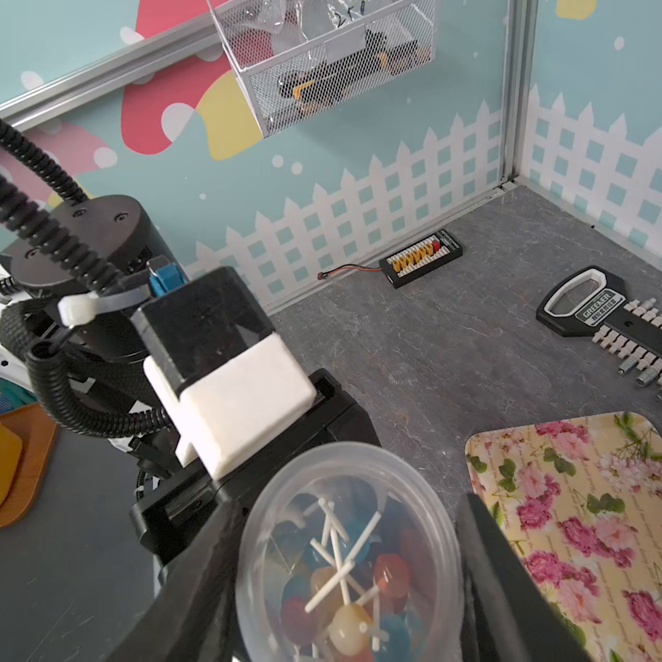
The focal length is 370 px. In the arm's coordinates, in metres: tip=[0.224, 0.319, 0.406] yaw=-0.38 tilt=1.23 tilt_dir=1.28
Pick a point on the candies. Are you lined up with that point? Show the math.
Candies: pixel (390, 574)
Spot straight below the gripper: (431, 652)
Offset right in the image ≈ 0.011 m (measured parallel to the ground, though from here the point appears left of the landing spot)
Offset up in the image ≈ -0.009 m (measured parallel to the ground, though from here the point appears above the landing spot)
Image right, in the arm's axes = (cos(yaw), sin(yaw)) = (cos(-0.38), sin(-0.38)) = (0.929, -0.371)
Image up, in the arm's axes = (-sin(yaw), cos(yaw)) = (0.371, 0.929)
Move = offset right × image right + offset up × image up = 0.011 × (0.929, -0.371) + (-0.009) × (0.371, 0.929) = (0.007, -0.012) m
New position = tip + move = (0.224, 0.319) + (0.007, -0.012) = (0.231, 0.307) m
Length of the move = √(0.007² + (-0.012)²) = 0.014 m
Lined up (within 0.02 m)? 0.014 < 0.02, so yes
